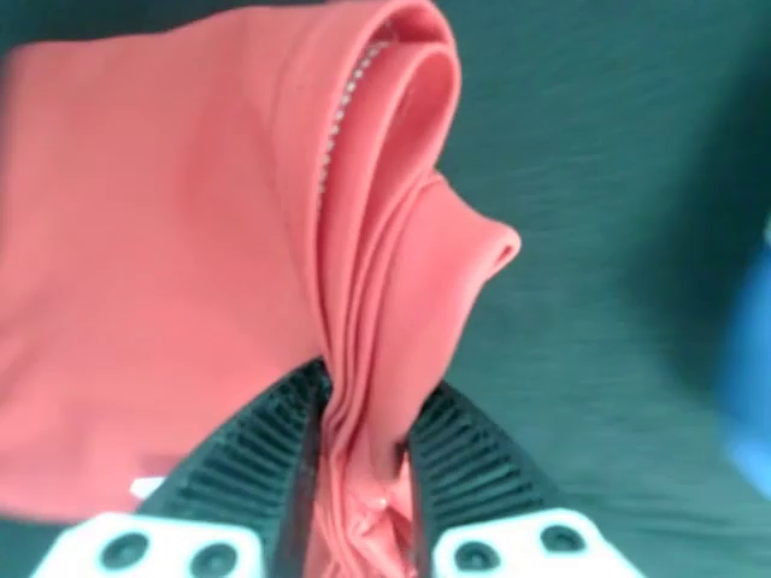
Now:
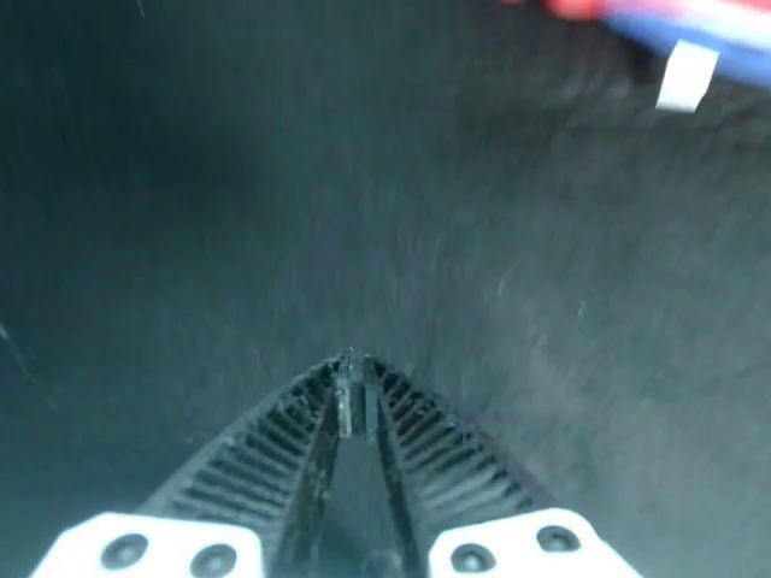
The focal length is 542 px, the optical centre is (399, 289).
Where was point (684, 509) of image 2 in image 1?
out of view
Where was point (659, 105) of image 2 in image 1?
out of view
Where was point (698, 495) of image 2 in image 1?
out of view
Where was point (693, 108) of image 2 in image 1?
out of view
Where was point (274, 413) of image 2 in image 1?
on the gripper
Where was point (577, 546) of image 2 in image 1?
on the gripper
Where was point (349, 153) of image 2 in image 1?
hidden
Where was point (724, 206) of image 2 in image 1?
out of view
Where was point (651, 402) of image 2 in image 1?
out of view
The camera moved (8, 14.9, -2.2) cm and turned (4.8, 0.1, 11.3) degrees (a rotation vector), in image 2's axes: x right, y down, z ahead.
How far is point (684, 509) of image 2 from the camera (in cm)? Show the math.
In image 1: out of view, so can't triangulate
Depth by eye ≈ 22.8 cm
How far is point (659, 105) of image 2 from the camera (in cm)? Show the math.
In image 1: out of view, so can't triangulate
Depth by eye ≈ 21.0 cm
